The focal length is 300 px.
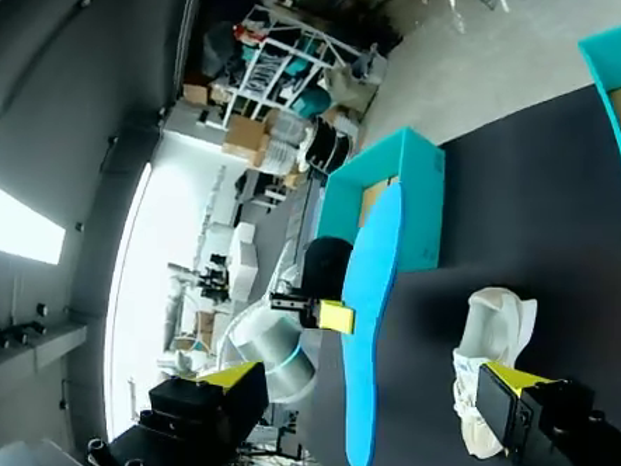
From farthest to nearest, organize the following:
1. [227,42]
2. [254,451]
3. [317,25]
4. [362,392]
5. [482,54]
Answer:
[317,25], [227,42], [254,451], [482,54], [362,392]

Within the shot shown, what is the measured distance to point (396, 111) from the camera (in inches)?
97.79

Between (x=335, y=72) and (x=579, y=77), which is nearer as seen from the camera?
(x=579, y=77)

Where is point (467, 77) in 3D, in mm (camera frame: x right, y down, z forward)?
(1073, -1180, 1725)

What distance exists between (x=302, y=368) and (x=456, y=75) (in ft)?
7.534

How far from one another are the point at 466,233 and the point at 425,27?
312.7 cm

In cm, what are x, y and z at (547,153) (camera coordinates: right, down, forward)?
(41.7, -15.9, 39.5)

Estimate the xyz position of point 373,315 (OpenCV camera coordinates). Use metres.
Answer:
(0.047, 0.063, 0.215)

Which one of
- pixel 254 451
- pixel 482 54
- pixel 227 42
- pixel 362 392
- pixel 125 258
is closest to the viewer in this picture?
pixel 362 392

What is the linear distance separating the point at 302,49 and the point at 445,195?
3159 millimetres

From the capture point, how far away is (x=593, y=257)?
0.282m

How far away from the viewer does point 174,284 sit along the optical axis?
1.593 meters

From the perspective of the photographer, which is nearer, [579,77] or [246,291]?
[579,77]

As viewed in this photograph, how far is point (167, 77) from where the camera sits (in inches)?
151.88

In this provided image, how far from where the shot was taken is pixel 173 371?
1336 mm

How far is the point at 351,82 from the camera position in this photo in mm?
2962

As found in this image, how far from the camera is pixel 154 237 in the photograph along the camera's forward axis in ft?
14.327

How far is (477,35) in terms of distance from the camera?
67.62 inches

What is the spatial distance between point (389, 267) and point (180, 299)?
1.655 m

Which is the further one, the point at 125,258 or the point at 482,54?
the point at 125,258

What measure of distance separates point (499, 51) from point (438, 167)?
1.721m

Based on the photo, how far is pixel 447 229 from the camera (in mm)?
589

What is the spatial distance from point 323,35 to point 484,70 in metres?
2.170
